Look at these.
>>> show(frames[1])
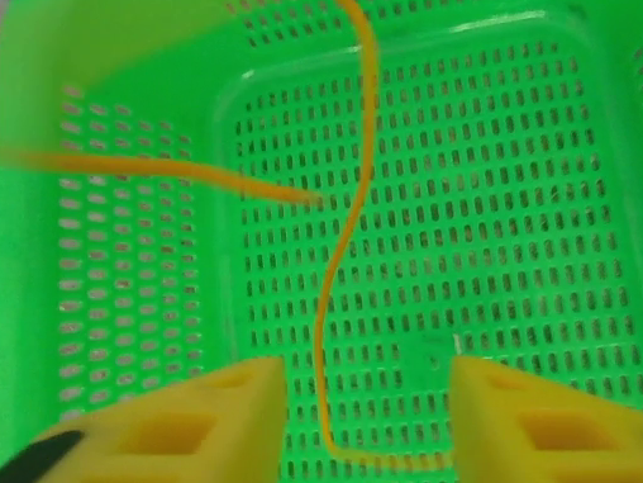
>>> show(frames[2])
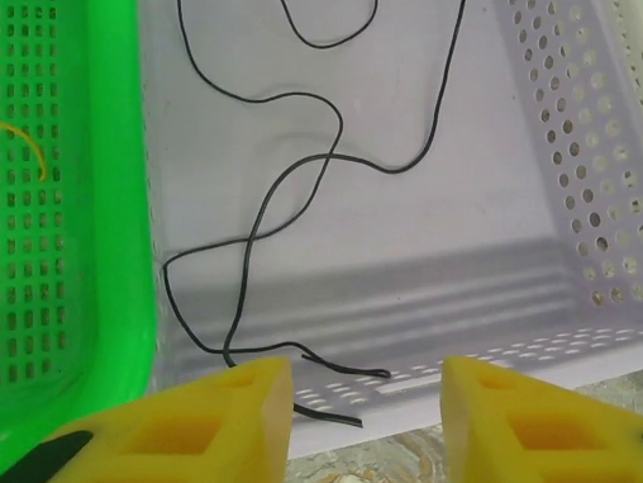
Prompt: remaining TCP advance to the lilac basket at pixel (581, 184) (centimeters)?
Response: 20.3

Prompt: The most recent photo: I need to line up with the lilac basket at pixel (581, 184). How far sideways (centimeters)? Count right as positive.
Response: 12.9

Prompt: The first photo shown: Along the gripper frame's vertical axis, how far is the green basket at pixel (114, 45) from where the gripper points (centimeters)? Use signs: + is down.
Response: -4.2

